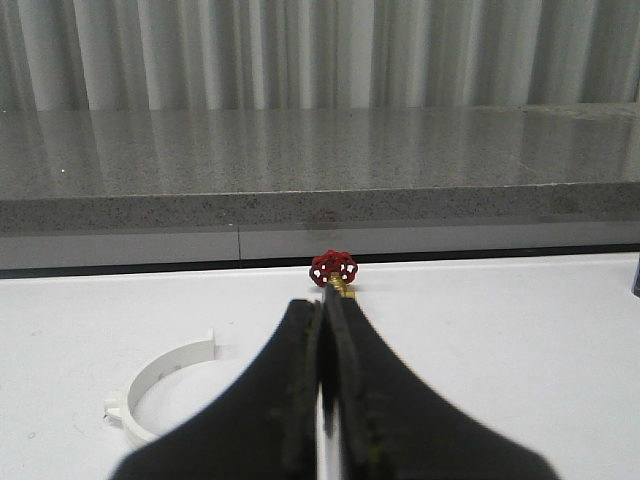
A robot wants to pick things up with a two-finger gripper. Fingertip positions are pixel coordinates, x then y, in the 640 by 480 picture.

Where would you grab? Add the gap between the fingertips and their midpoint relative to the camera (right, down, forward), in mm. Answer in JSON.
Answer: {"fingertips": [[128, 371], [185, 378]], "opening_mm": 51, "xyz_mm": [-134, 129, 405]}

